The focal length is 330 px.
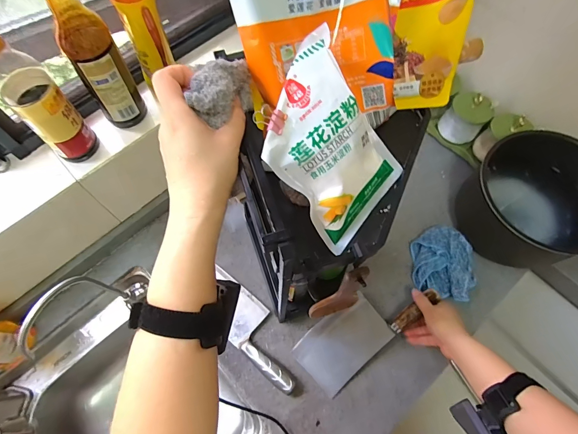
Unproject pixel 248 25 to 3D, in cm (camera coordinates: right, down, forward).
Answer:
(-3.5, -15.7, 28.1)

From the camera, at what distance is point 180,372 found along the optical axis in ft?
0.778

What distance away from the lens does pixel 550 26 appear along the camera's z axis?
0.606 meters

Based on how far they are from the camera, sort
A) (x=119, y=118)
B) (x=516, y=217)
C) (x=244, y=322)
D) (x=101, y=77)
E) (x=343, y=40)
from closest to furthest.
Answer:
(x=343, y=40)
(x=101, y=77)
(x=119, y=118)
(x=244, y=322)
(x=516, y=217)

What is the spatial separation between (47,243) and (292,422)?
0.553m

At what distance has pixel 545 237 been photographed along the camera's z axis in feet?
2.231

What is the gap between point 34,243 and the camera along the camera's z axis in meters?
0.567

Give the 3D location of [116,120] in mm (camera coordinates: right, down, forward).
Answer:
(-274, -150, 515)

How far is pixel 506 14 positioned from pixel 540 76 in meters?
0.130

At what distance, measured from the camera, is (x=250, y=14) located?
0.905ft

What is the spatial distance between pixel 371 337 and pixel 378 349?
2.3 centimetres

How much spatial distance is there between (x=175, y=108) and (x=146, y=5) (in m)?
0.253

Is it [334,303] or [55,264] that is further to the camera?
[55,264]

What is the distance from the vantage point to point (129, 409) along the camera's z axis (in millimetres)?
232

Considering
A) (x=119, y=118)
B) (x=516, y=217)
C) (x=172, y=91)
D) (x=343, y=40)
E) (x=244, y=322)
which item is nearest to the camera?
(x=172, y=91)

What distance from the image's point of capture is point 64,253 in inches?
24.91

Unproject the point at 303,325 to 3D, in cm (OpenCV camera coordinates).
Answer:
(2.4, 20.2, 60.3)

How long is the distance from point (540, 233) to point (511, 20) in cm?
39.6

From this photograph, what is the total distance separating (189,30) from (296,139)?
0.425 meters

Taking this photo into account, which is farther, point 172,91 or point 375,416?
point 375,416

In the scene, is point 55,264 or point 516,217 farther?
point 516,217

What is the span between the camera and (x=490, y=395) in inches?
16.12

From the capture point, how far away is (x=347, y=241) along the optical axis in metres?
0.331
